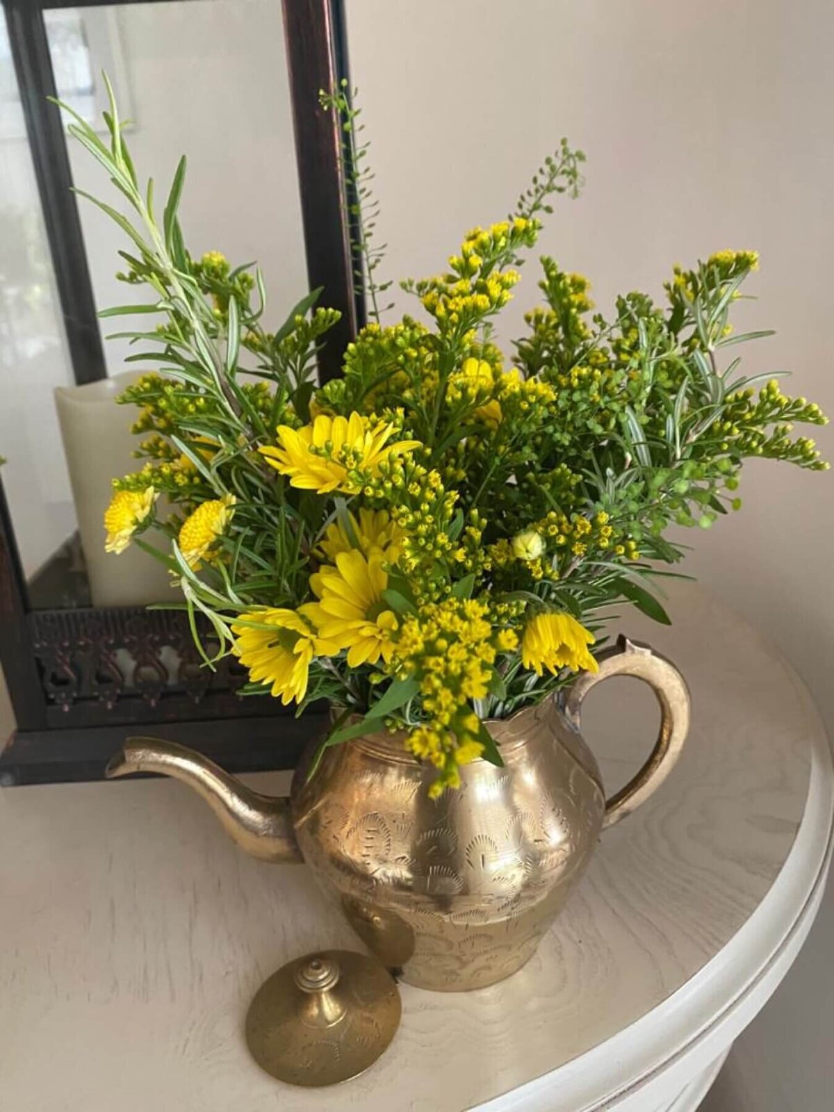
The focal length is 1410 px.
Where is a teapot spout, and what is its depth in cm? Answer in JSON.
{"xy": [218, 793], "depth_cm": 60.6}
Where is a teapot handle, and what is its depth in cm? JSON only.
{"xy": [670, 717], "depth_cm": 61.4}
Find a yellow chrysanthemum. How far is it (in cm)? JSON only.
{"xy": [333, 452], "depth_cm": 49.1}
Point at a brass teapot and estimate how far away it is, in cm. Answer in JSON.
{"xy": [450, 843], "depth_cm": 55.4}
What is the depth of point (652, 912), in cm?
63.3
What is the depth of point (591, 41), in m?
0.853
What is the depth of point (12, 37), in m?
0.646
